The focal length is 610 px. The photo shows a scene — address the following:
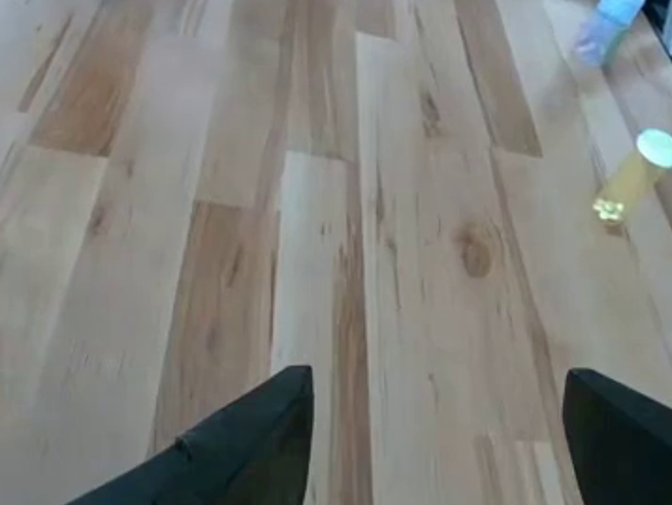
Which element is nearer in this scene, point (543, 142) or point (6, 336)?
point (6, 336)

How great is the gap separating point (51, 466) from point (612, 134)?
0.43 metres

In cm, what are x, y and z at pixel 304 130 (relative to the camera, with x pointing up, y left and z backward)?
(7.2, 1.8, -37.6)

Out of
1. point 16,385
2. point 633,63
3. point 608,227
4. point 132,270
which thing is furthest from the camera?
point 633,63

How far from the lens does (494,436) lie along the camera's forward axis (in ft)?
0.89

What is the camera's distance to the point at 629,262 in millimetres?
370

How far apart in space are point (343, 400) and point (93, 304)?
11.5cm

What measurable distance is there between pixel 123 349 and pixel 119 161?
4.36 inches

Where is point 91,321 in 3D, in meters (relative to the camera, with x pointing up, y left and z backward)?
(-0.029, 0.102, -0.265)

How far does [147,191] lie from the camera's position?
317 millimetres

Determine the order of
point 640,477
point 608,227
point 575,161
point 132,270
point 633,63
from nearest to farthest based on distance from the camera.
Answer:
point 640,477 < point 132,270 < point 608,227 < point 575,161 < point 633,63

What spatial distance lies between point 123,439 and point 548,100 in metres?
0.39

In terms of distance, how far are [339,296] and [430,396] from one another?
6.6 cm

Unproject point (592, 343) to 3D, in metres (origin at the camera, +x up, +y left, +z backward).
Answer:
(-0.050, -0.140, -0.319)

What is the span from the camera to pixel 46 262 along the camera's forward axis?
0.28 meters

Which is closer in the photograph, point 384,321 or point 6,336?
point 6,336

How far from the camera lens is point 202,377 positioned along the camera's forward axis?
10.21 inches

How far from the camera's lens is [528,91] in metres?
0.47

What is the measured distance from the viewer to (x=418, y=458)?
0.26 metres

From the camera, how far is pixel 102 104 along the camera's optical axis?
349mm

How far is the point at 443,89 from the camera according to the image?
441 millimetres

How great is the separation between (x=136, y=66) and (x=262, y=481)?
349 mm

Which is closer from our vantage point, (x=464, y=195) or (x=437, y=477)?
(x=437, y=477)
